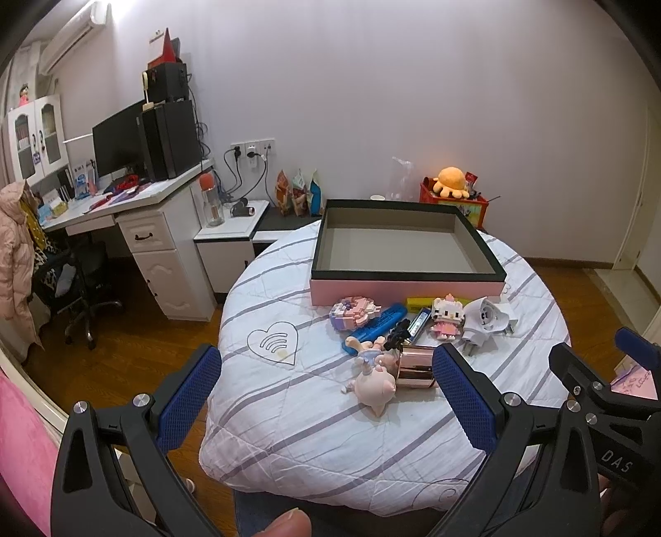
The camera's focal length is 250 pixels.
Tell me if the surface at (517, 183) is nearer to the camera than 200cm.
yes
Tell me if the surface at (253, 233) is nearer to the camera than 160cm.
yes
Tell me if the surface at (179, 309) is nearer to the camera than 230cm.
yes
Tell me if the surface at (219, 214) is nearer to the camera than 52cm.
no
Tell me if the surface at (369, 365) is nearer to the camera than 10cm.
no
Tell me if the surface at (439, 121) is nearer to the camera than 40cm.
no
